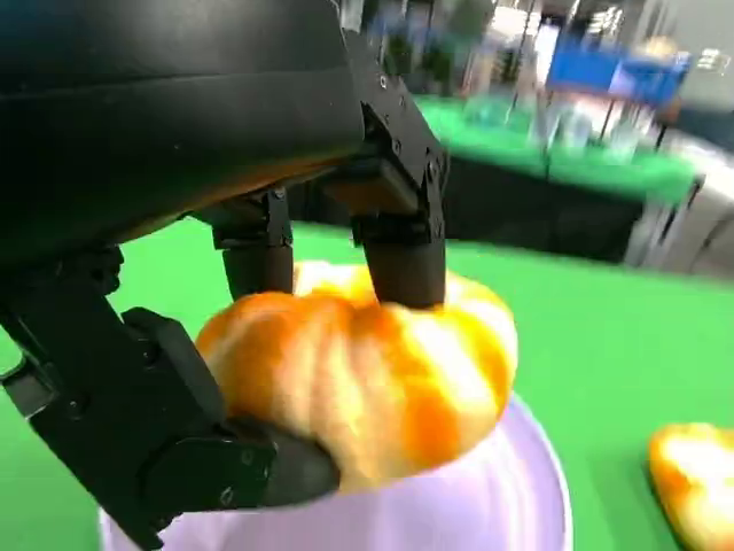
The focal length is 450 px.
Q1. Next: the surface at (651, 454) or the surface at (607, 412), which is closer to the camera?
A1. the surface at (651, 454)

Q2. Next: the surface at (390, 414) or the surface at (537, 504), which is closer to the camera?
A2. the surface at (390, 414)

Q3. Next: the surface at (610, 250) or the surface at (705, 506), which is closer to the camera?
A3. the surface at (705, 506)

Q4. What's the distance from my viewpoint to the surface at (638, 503)?
A4. 0.222 m

